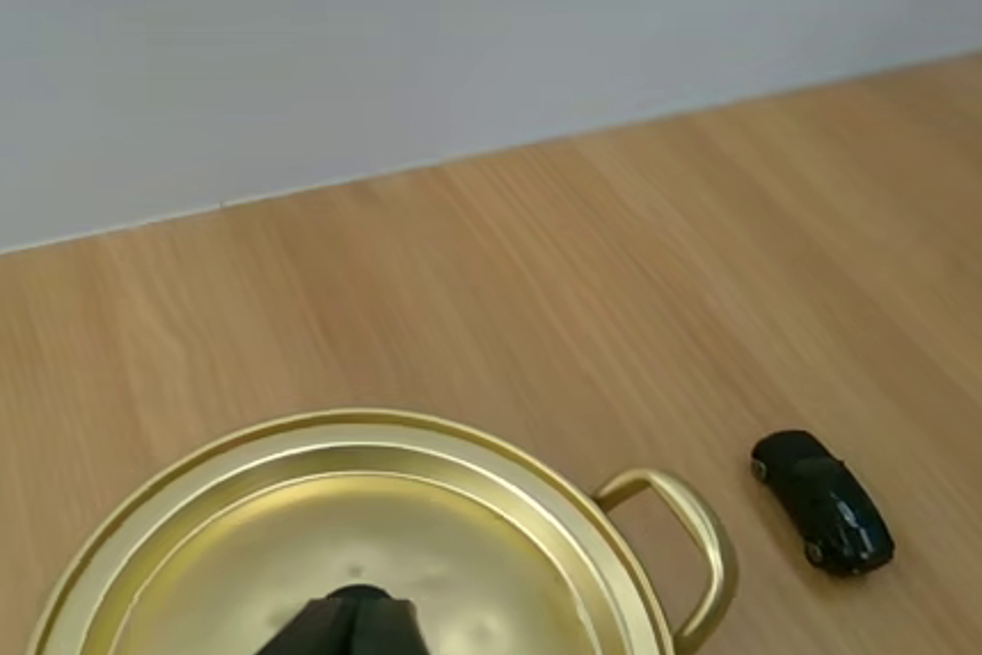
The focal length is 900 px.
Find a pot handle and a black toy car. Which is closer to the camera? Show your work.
Pot handle: at (697, 516), depth ≈ 24.7 cm
Black toy car: at (834, 511), depth ≈ 33.9 cm
Compare the depths: 24.7 < 33.9
Closer to the camera: pot handle
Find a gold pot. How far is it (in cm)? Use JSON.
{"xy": [555, 649], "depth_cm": 24.5}
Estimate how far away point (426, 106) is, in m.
0.460
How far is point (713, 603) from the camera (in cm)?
24.0
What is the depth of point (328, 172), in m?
0.467
